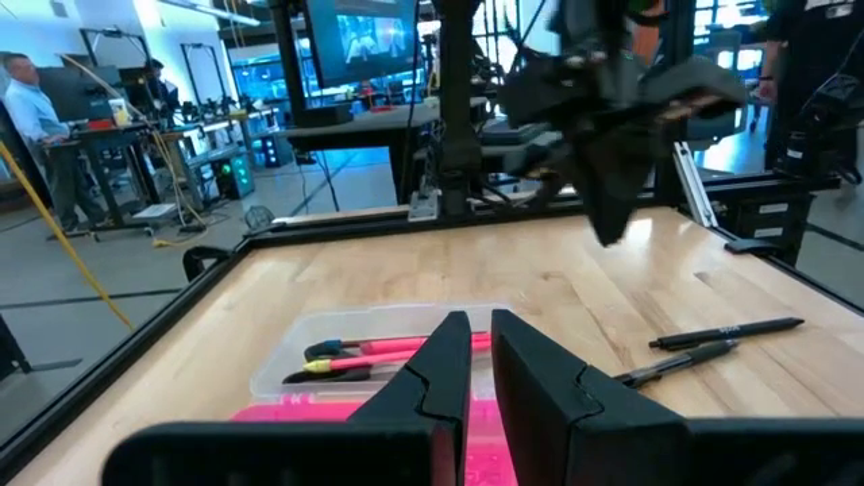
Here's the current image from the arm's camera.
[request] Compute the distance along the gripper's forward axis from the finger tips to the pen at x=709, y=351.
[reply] 222 millimetres
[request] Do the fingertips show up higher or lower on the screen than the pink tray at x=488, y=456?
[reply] Higher
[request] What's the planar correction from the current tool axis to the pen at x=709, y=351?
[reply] Right 223 millimetres, then down 154 millimetres
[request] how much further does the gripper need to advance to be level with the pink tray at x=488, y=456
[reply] 134 millimetres
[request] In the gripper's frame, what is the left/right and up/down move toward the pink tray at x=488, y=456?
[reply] Right 25 millimetres, then down 180 millimetres
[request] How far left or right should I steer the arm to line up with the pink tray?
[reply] Right 25 millimetres
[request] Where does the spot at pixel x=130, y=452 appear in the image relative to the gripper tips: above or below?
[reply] Below
